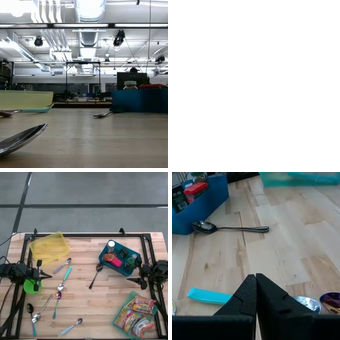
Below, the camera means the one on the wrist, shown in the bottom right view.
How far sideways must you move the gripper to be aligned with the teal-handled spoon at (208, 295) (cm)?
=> left: 5.8 centimeters
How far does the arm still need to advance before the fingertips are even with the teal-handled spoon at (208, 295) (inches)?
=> about 4.6 inches
